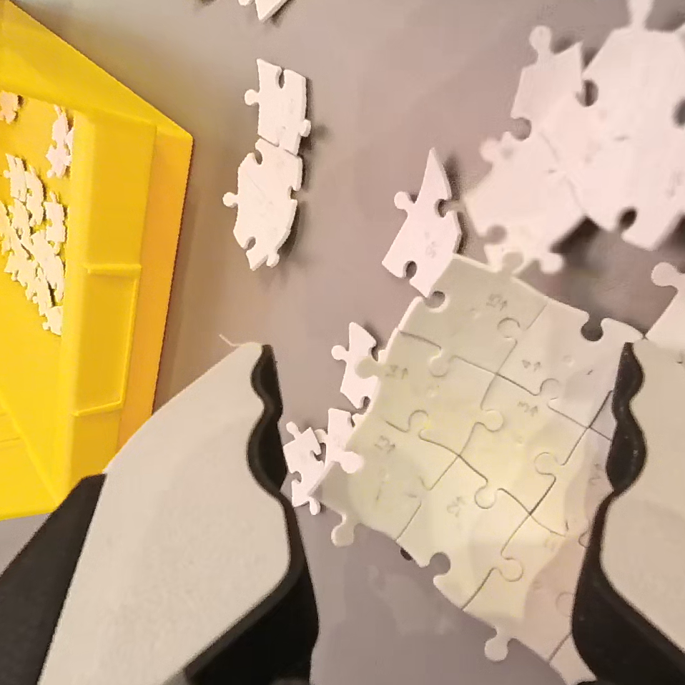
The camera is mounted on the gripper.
For this image, determine the depth of the spot at (297, 651).
Answer:
Looks like 7.5 cm.
Could you check if the spot at (611, 257) is closer to the camera than 24 cm? Write 1 for yes and 0 for no.
Answer:
1
the depth at the spot at (39, 219)?
Answer:
The depth is 44.1 cm.
For the log: distance between the spot at (175, 183) and the spot at (38, 462)?
Answer:
My estimate is 17.3 cm.
The spot at (38, 462) vs the spot at (445, 288): is the first one nearer the camera? Write 1 for yes and 0 for no.
Answer:
0
Quick one: the spot at (175, 183) or the spot at (379, 18), which is farther out from the camera?
Answer:
It would be the spot at (175, 183).
